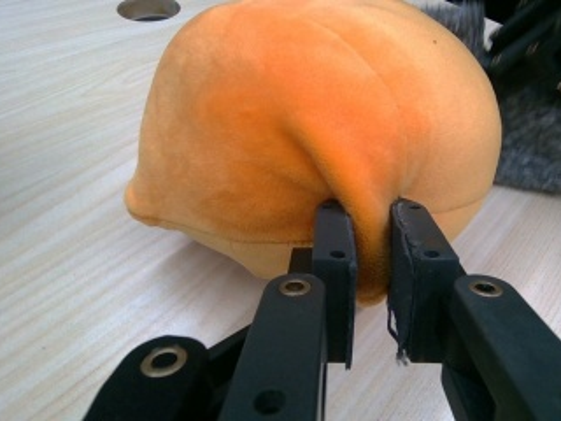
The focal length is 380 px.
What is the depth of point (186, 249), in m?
0.17
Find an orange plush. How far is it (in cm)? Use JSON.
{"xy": [314, 114], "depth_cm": 9.0}
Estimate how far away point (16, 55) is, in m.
0.26
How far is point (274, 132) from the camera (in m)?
0.09
